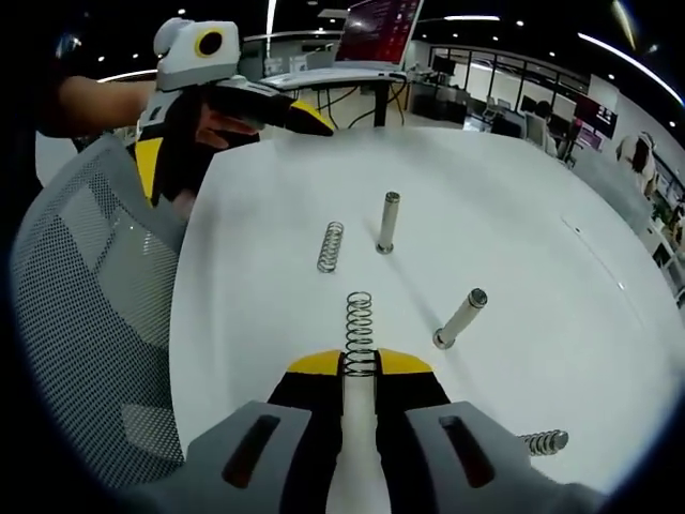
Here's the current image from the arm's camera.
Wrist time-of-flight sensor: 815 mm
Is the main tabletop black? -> No, the main tabletop is white.
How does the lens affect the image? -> Wide fisheye distortion with dark corners
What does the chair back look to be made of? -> Grey mesh
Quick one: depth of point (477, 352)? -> It's 14.0 cm away.
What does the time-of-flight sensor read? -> The time-of-flight sensor reads 815 mm.
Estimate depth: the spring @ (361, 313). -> Close to 16.5 cm.
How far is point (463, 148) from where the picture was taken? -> Maybe 45.8 cm.
